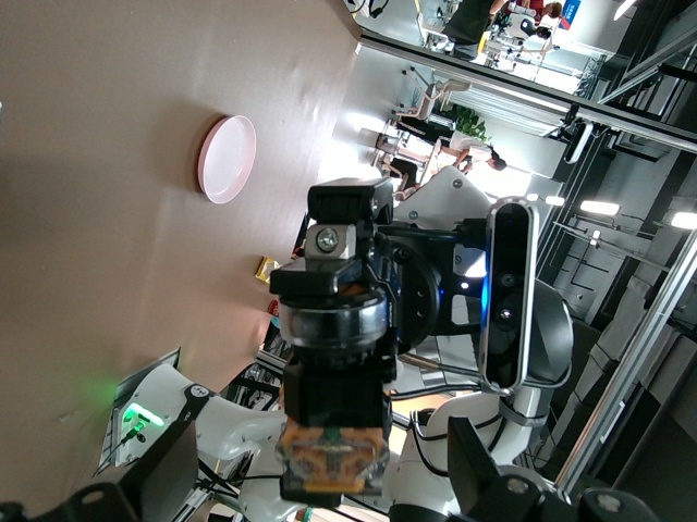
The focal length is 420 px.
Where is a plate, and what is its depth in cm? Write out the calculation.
Location: (229, 151)
Edge pixels: (212, 200), (240, 116)
Size in the image = √((240 − 212)² + (200 − 116)²) = 89 px
True size ≈ 17.9 cm
Distance from the camera = focal length × true size ÷ size in the image = 420 × 17.9 ÷ 89 = 84.5 cm
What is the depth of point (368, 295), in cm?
23.0
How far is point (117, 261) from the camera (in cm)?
67.7
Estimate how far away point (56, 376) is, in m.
0.646
